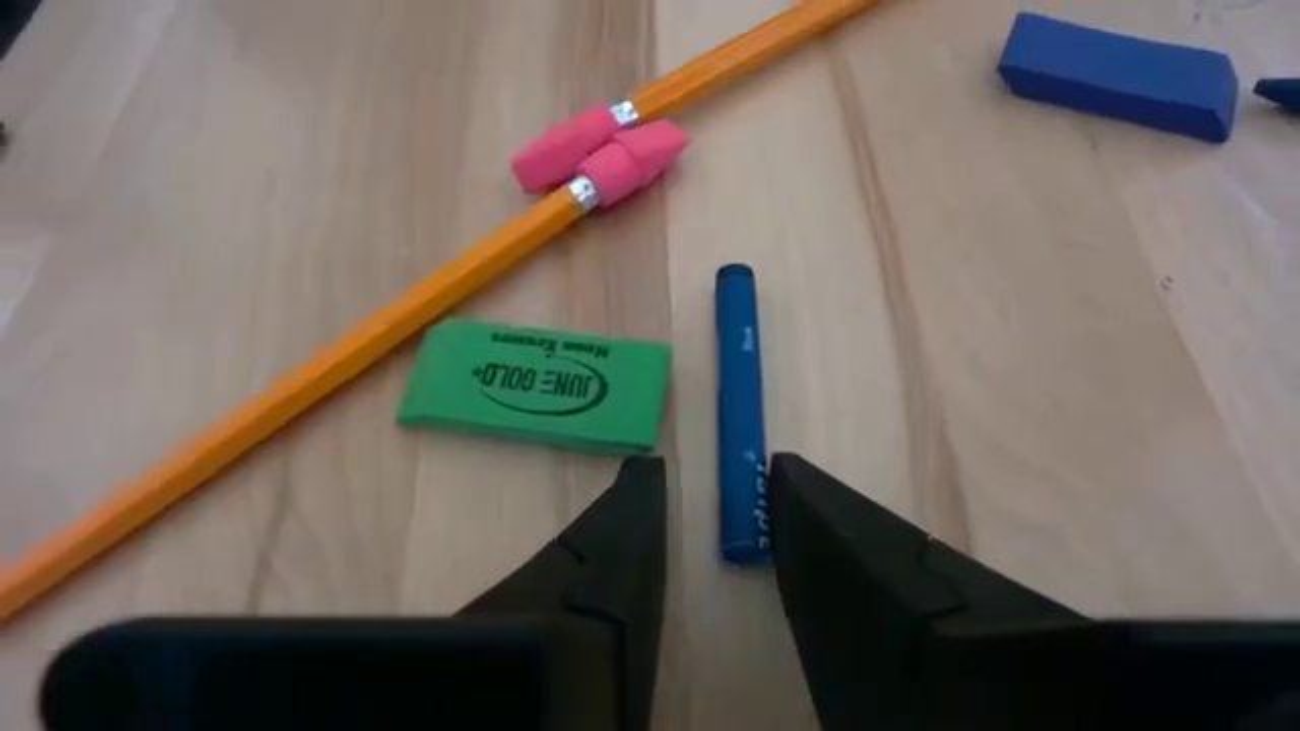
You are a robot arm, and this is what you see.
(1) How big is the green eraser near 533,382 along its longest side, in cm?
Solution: close to 4.1 cm
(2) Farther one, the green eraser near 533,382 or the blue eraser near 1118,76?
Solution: The blue eraser, it's more distant.
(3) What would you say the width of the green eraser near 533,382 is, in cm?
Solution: Roughly 1.9 cm.
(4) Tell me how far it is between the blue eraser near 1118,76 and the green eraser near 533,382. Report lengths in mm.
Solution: About 137 mm.
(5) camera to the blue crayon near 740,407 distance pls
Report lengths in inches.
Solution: Maybe 4.1 in.
